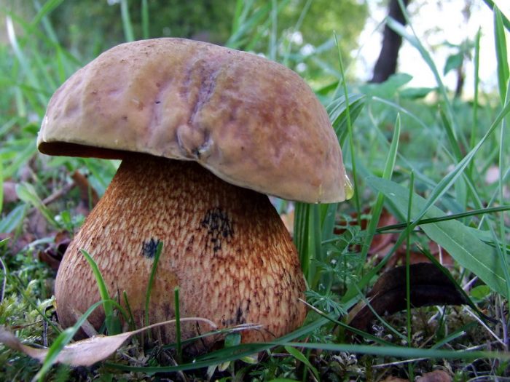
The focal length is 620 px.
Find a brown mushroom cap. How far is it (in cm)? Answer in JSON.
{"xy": [201, 117], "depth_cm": 21.3}
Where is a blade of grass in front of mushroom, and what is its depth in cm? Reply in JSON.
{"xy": [227, 352], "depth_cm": 21.9}
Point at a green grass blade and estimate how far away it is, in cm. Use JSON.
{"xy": [349, 130], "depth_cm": 26.0}
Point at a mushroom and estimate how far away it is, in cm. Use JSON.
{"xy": [192, 182], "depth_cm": 24.5}
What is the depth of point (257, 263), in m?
0.242
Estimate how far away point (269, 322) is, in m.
0.237
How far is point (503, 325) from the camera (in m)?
0.229
